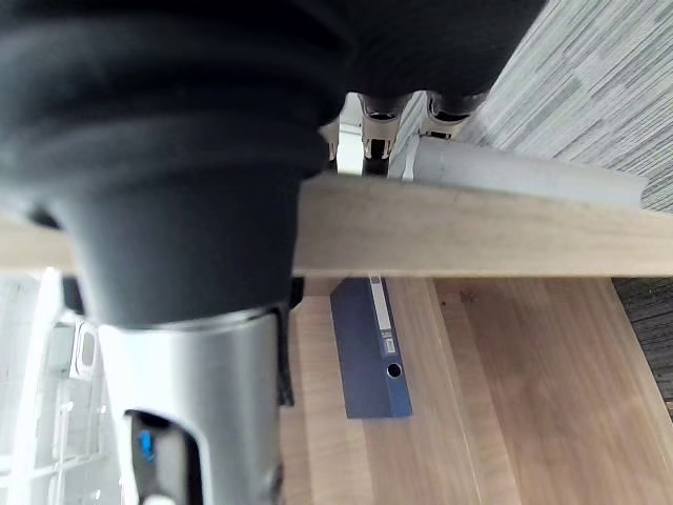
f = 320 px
Tell me how far into the scene the surface at <477, 127> sits, measured from the camera. Reply in plain English.
From where the picture was taken, the surface at <477, 127> is about 88cm away.
Let me know the depth of the surface at <286, 435>. Reply in plain English.
The surface at <286, 435> sits 60cm from the camera.
Is it the case that the surface at <51, 254> lies farther from the camera than the surface at <554, 18>?
no
